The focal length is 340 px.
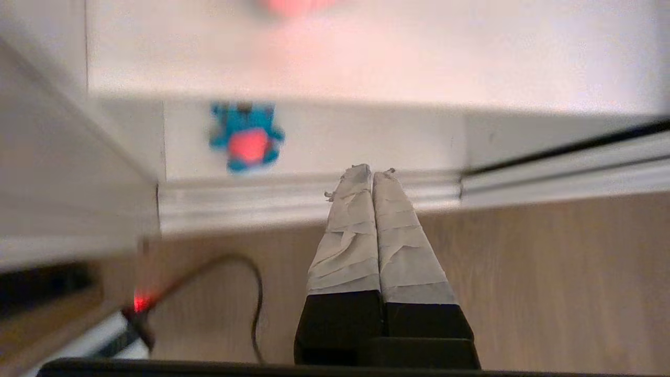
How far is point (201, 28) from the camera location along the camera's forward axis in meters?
0.288

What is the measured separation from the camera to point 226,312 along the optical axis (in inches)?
29.84

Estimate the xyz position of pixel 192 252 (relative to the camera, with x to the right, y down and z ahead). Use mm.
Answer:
(-319, 131, 750)

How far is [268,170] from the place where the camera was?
764mm

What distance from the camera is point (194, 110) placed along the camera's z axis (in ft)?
2.368

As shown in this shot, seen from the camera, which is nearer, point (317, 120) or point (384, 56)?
point (384, 56)

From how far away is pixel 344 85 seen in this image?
32.9cm

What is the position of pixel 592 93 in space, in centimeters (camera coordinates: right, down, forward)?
(35.8, -14.0, 46.8)

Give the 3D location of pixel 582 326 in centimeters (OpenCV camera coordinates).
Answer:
(83.4, 45.1, 113.4)

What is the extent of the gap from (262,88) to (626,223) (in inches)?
61.74

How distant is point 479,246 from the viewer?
3.387ft

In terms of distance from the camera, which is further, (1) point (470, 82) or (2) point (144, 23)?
(1) point (470, 82)

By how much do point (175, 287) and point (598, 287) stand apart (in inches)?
53.80

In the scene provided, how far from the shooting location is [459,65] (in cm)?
38.7

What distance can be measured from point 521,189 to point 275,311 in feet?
2.039

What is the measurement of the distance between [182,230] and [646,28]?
89.2 centimetres

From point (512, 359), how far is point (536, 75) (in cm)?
91.9

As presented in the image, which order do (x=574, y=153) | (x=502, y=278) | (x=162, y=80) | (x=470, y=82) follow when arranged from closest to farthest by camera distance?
1. (x=162, y=80)
2. (x=470, y=82)
3. (x=574, y=153)
4. (x=502, y=278)

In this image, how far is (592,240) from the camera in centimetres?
121.8

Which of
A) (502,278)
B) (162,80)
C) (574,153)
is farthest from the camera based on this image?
(502,278)

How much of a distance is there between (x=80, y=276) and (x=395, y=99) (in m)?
0.708

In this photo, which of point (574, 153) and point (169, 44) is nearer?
point (169, 44)

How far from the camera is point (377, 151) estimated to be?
866mm
